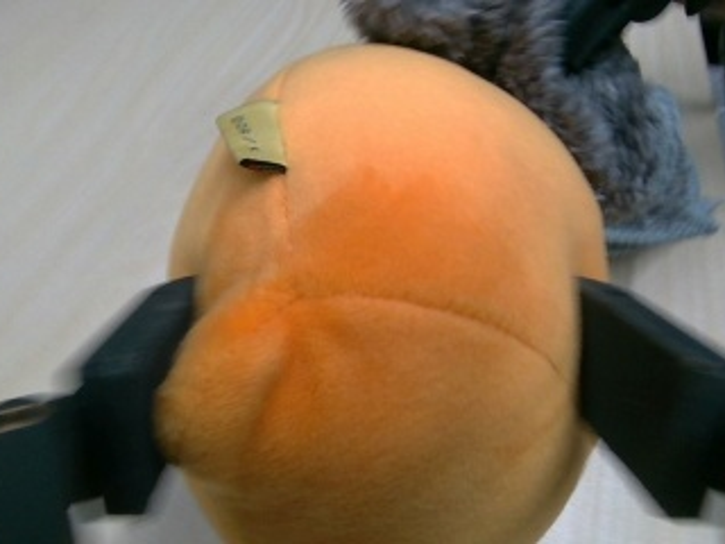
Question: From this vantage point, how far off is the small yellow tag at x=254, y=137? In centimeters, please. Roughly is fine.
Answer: 8cm.

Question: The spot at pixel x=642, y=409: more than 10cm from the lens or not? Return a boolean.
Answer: False

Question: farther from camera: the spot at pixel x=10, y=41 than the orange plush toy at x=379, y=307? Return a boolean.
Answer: True

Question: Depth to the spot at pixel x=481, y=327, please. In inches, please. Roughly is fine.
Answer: 3in.

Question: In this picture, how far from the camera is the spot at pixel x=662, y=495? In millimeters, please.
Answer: 69mm.

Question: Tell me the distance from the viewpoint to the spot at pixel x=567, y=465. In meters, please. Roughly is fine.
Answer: 0.09m.

